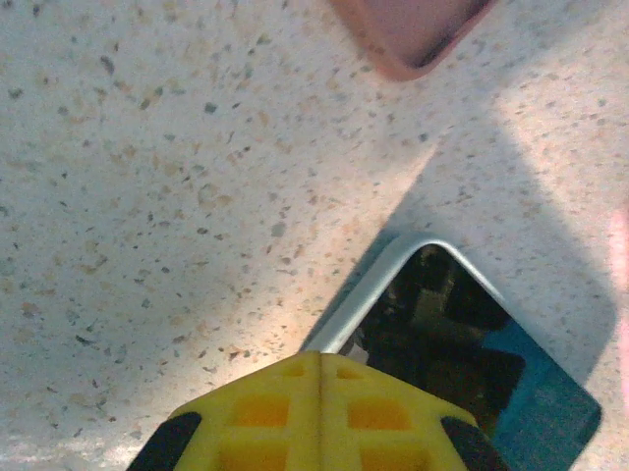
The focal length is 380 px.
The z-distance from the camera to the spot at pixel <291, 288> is 11.9 centimeters.
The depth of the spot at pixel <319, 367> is 8.0 centimeters.
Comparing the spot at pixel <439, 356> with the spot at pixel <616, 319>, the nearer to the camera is the spot at pixel <439, 356>.
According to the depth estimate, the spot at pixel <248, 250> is 11.2 centimeters from the camera.
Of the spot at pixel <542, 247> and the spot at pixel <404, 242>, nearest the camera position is the spot at pixel <404, 242>.
